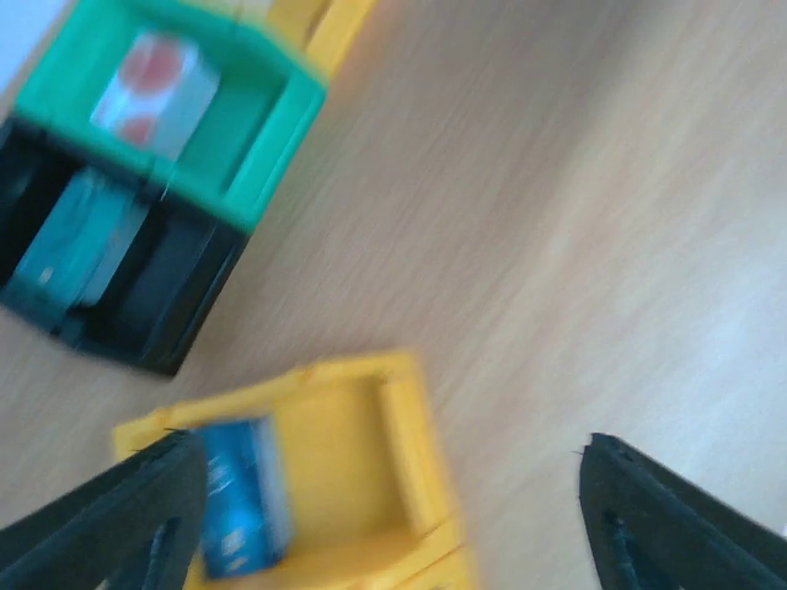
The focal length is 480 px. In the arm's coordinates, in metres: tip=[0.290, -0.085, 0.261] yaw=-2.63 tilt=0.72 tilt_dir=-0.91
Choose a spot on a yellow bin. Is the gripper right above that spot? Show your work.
Yellow bin: at (412, 430)
Going straight down, the gripper lands at: (441, 433)
Gap right in the image ≈ -0.015 m
Gap up in the image ≈ 0.002 m
Image right, in the arm's axes = (cos(yaw), sin(yaw)) = (cos(-2.63), sin(-2.63)) = (-0.872, -0.490)
Image up, in the arm's axes = (-sin(yaw), cos(yaw)) = (0.490, -0.872)
Move = gap right × image right + gap up × image up = -0.015 × (-0.872, -0.490) + 0.002 × (0.490, -0.872) = (0.014, 0.006) m
New position = tip + move = (0.290, -0.085) + (0.014, 0.006) = (0.304, -0.079) m
Length of the move = √(0.014² + 0.006²) = 0.015 m
Lined up (within 0.02 m)? 0.015 < 0.02, so yes
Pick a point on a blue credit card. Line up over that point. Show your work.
Blue credit card: at (246, 509)
Going straight down, the gripper lands at: (441, 433)
Gap right in the image ≈ -0.122 m
Gap up in the image ≈ -0.048 m
Image right, in the arm's axes = (cos(yaw), sin(yaw)) = (cos(-2.63), sin(-2.63)) = (-0.872, -0.490)
Image up, in the arm's axes = (-sin(yaw), cos(yaw)) = (0.490, -0.872)
Move = gap right × image right + gap up × image up = -0.122 × (-0.872, -0.490) + (-0.048) × (0.490, -0.872) = (0.083, 0.102) m
New position = tip + move = (0.290, -0.085) + (0.083, 0.102) = (0.373, 0.017) m
Length of the move = √(0.083² + 0.102²) = 0.132 m
Lined up to begin with (within 0.02 m)? 0.132 ≥ 0.02, so no
